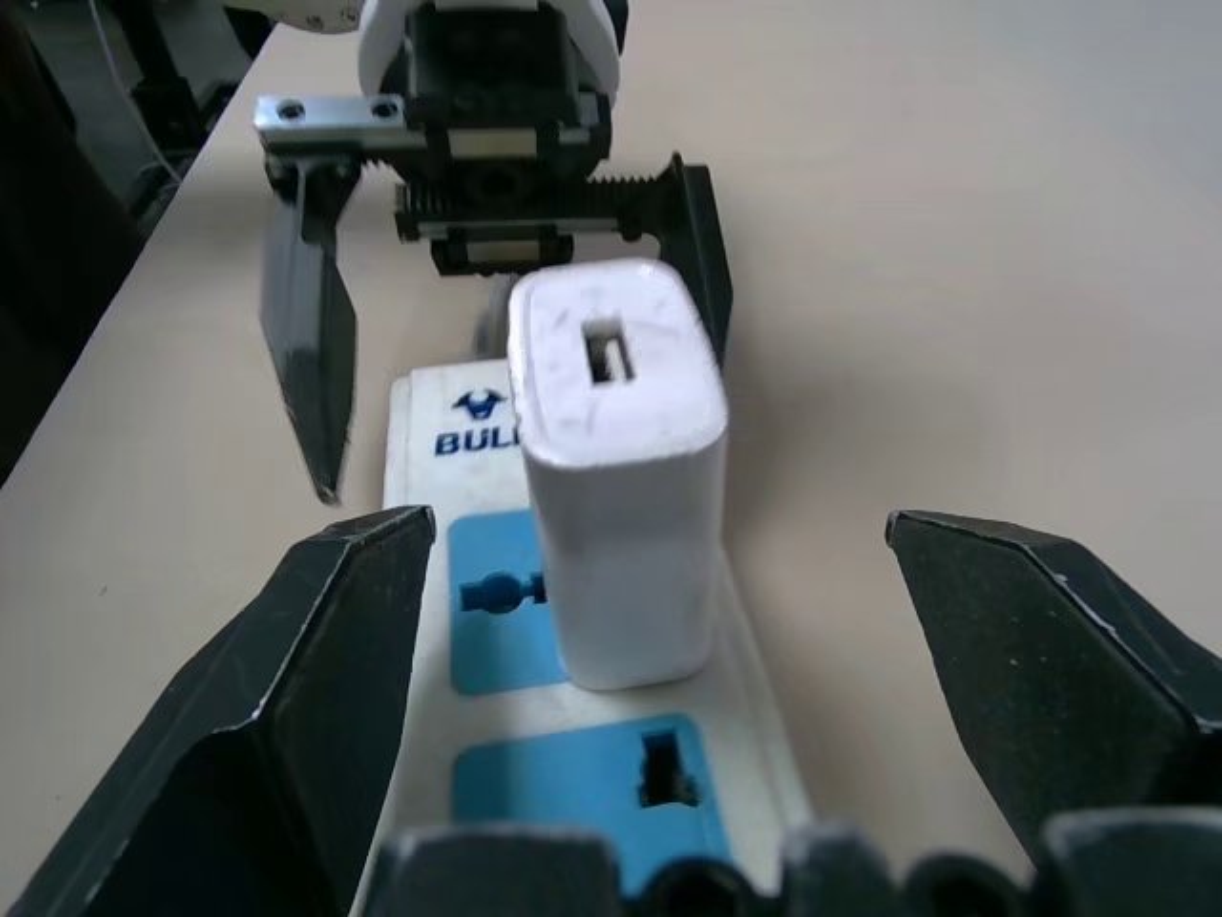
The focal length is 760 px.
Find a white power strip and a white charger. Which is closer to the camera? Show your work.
White power strip: at (451, 449), depth: about 14.4 cm
White charger: at (613, 363), depth: about 9.7 cm
Compare the depths: 9.7 < 14.4
Closer: white charger
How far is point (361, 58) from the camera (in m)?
0.171
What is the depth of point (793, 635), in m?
0.132
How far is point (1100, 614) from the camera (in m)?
0.066
